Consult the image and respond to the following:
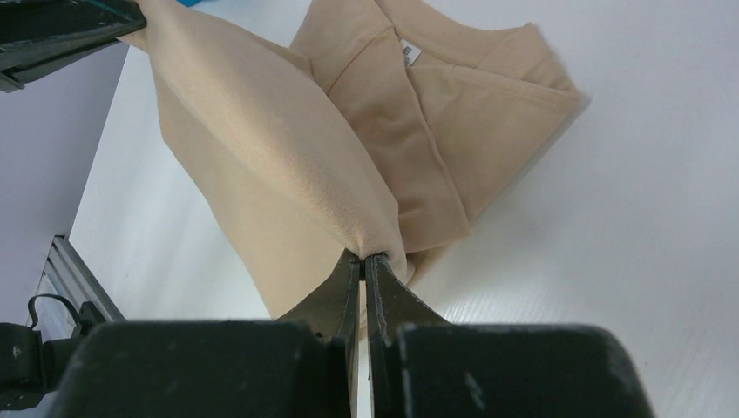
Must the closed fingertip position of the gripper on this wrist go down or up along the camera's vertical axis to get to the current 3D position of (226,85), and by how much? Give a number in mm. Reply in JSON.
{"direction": "up", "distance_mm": 77}

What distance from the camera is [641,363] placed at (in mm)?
194

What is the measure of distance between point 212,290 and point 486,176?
31.0cm

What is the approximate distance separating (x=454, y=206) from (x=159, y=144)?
44.2 centimetres

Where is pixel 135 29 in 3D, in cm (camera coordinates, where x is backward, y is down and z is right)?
(-22.6, -11.0, -14.1)

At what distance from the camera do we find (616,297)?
0.670ft

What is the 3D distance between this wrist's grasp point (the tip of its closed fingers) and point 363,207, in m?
0.019

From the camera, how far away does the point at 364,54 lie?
0.318 meters

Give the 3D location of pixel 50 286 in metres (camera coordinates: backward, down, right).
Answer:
(-0.669, 0.136, -0.570)

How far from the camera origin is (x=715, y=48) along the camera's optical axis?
0.643 feet

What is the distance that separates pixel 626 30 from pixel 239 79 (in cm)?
22.2

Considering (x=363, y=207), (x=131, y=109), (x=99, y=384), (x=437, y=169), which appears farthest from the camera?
(x=131, y=109)

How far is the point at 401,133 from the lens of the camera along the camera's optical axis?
11.27 inches

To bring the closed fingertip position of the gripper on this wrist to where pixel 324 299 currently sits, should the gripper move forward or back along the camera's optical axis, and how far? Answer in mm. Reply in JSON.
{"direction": "back", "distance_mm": 59}

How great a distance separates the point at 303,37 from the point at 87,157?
55.7 cm

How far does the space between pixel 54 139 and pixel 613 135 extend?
0.801 meters

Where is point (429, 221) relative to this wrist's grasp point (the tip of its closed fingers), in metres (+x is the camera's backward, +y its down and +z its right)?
(-0.112, -0.009, 0.044)

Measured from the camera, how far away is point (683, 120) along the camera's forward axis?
0.199 metres

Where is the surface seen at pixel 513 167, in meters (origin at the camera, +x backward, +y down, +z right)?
(-0.244, -0.028, 0.095)

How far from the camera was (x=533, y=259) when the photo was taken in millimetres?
230

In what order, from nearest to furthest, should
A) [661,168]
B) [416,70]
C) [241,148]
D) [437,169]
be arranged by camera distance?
[241,148] < [661,168] < [437,169] < [416,70]

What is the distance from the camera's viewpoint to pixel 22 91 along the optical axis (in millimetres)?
582

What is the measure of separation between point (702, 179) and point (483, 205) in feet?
0.370

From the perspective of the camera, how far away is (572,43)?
23.5 cm

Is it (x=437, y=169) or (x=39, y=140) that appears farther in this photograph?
(x=39, y=140)

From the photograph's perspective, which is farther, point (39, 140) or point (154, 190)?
point (39, 140)

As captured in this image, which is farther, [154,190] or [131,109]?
[131,109]
